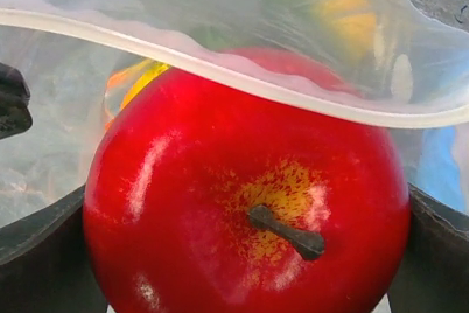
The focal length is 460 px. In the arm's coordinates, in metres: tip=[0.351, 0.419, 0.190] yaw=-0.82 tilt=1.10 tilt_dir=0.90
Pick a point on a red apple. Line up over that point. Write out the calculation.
Red apple: pixel (243, 241)
Going straight down, the gripper lands at: (248, 175)
Error right in the image: about 0.015 m
Error up in the image: about -0.017 m
Image right, in the arm's axes = (cos(yaw), sin(yaw)) = (cos(-0.82), sin(-0.82)) = (0.682, -0.731)
Image up, in the arm's axes = (-sin(yaw), cos(yaw)) = (0.731, 0.682)
Move = error right * image right + error up * image up = 0.015 * (0.682, -0.731) + (-0.017) * (0.731, 0.682) = (-0.002, -0.023) m
New position = tip + move = (0.351, 0.419) + (-0.002, -0.023) = (0.349, 0.396) m
Distance to move = sqrt((-0.002)^2 + (-0.023)^2) = 0.023 m
Lined up before moving (within 0.02 m)? 0.023 >= 0.02, so no
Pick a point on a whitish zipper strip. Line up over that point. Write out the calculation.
Whitish zipper strip: pixel (231, 65)
Going straight down, the gripper lands at: (248, 175)
Error right in the image: about 0.013 m, after correcting for the viewing angle (in raw pixels, the point is left of the landing spot)
Error up in the image: about 0.020 m
Image right, in the arm's axes = (cos(yaw), sin(yaw)) = (cos(-0.82), sin(-0.82)) = (0.682, -0.731)
Image up, in the arm's axes = (-sin(yaw), cos(yaw)) = (0.731, 0.682)
Move = error right * image right + error up * image up = 0.013 * (0.682, -0.731) + 0.020 * (0.731, 0.682) = (0.023, 0.004) m
New position = tip + move = (0.351, 0.419) + (0.023, 0.004) = (0.374, 0.423) m
Distance to move = sqrt(0.023^2 + 0.004^2) = 0.023 m
Lined up before moving (within 0.02 m)? 0.023 >= 0.02, so no
